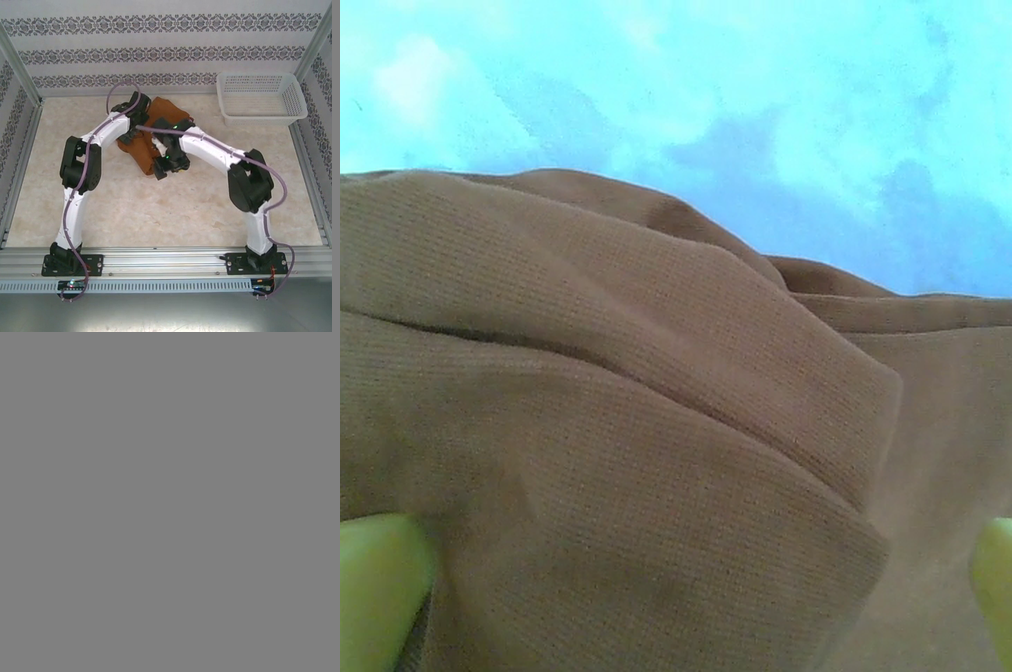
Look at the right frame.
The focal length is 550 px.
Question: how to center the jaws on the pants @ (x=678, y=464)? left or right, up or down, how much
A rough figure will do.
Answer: 0 cm left, 2 cm up

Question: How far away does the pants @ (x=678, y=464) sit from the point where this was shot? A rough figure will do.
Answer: 8 cm

